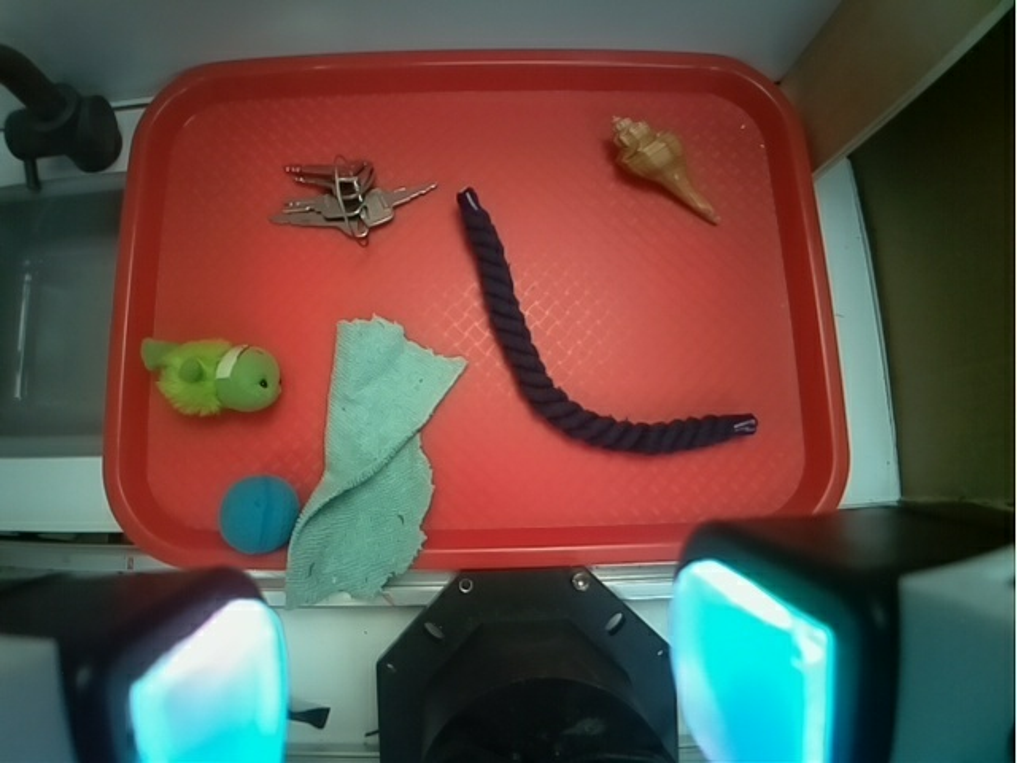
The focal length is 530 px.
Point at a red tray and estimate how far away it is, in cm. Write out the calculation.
Location: (668, 479)
Edges: (115, 312), (830, 306)
Size in pixels = √((830 − 115)² + (312 − 306)²) = 715 px
Actual size ≈ 40.1 cm
Depth = focal length × actual size / size in pixels = 530 × 40.1 / 715 = 29.7 cm
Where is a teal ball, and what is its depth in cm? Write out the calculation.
Location: (258, 514)
Edges: (220, 515), (297, 515)
Size in pixels = 297 − 220 = 77 px
Actual size ≈ 3.8 cm
Depth = focal length × actual size / size in pixels = 530 × 3.8 / 77 = 26.2 cm
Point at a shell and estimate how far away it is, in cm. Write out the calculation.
Location: (665, 162)
Edges: (656, 184), (681, 145)
Size in pixels = √((681 − 656)² + (184 − 145)²) = 46 px
Actual size ≈ 2.5 cm
Depth = focal length × actual size / size in pixels = 530 × 2.5 / 46 = 28.8 cm
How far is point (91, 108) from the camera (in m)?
0.288
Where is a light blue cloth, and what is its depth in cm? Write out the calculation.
Location: (377, 461)
Edges: (346, 593), (404, 331)
Size in pixels = √((404 − 346)² + (593 − 331)²) = 268 px
Actual size ≈ 14.0 cm
Depth = focal length × actual size / size in pixels = 530 × 14.0 / 268 = 27.7 cm
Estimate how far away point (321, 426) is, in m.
0.288
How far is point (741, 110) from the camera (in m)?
0.308
